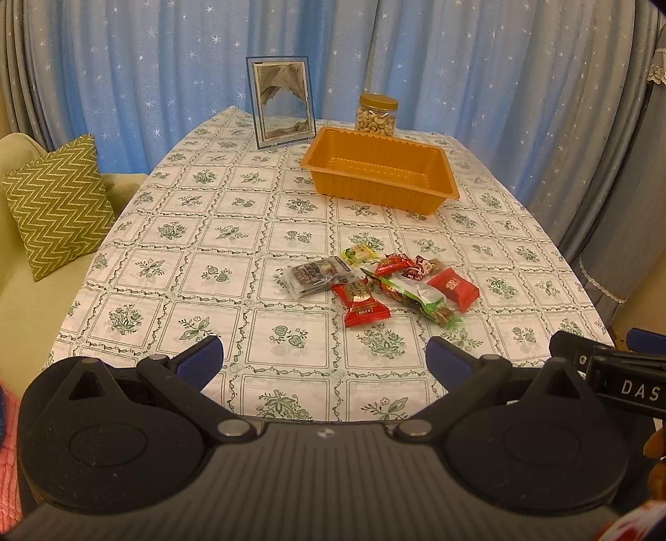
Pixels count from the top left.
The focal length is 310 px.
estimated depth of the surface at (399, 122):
981 millimetres.
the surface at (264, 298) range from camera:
368 millimetres.
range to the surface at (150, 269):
381 millimetres.
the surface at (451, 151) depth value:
806 millimetres.
